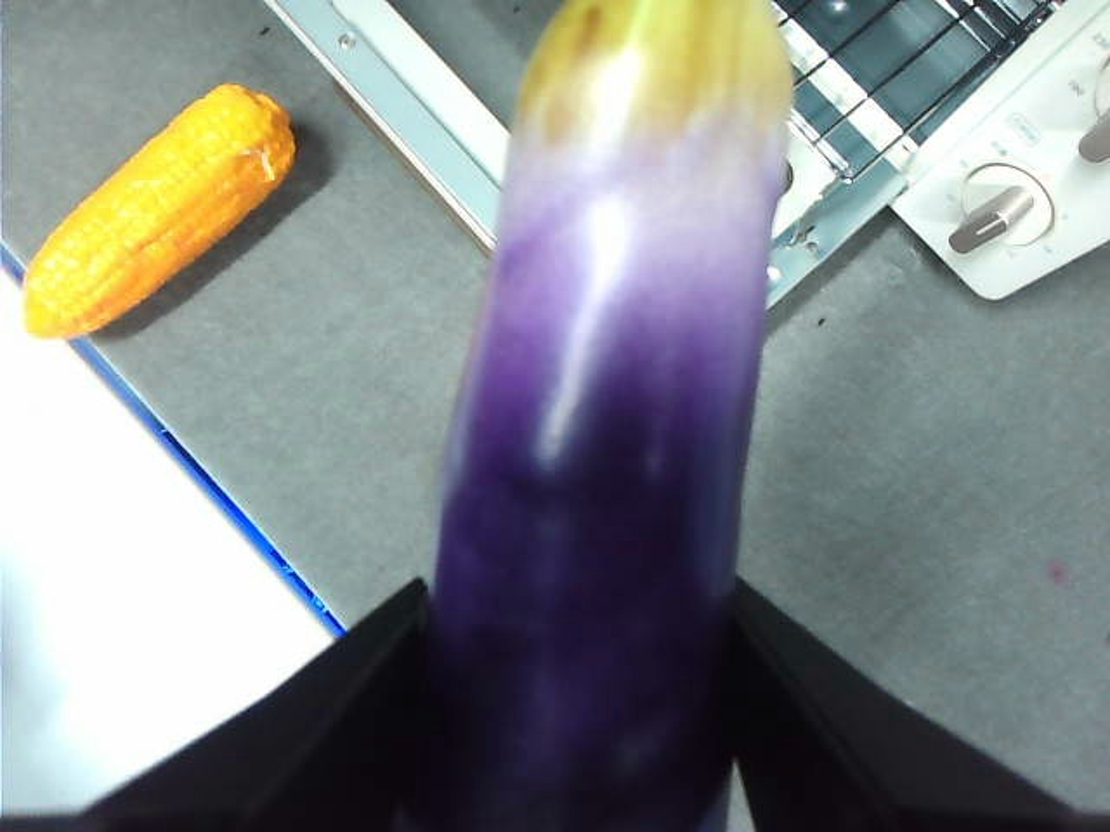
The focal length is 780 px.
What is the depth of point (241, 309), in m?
0.35
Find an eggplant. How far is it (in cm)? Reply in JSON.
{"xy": [607, 380], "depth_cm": 8.8}
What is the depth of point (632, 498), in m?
0.09
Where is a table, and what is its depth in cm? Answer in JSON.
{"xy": [902, 520], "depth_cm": 36.3}
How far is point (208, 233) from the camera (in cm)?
33.5
